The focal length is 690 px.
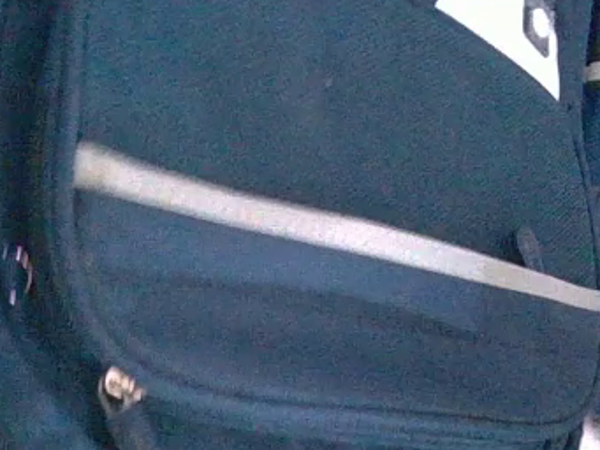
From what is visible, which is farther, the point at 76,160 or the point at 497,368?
the point at 497,368

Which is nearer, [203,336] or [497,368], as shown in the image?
[203,336]

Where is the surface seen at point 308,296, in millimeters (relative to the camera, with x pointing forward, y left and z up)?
(197, -2, -21)

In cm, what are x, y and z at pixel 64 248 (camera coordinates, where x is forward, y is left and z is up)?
(15.8, 5.4, -0.6)

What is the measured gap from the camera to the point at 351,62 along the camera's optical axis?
0.23 metres

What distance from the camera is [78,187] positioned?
16.2cm

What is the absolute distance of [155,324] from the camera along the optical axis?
0.550ft

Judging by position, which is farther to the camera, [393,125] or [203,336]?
[393,125]

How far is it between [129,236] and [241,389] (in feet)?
0.16

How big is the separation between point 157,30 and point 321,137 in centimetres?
5.9

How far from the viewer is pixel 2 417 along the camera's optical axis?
0.16 m

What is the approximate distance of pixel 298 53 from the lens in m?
0.22

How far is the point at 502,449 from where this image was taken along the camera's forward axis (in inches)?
9.56

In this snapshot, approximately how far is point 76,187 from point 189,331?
0.146 ft

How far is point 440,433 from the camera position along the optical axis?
0.22m

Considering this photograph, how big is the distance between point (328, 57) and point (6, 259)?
11.9cm

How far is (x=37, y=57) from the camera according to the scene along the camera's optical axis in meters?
0.17

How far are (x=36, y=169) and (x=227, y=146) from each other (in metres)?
0.05

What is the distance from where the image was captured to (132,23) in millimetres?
182

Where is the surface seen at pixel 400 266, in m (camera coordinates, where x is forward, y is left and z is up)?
(0.220, -0.032, -0.013)

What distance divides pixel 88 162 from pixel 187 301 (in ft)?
0.14
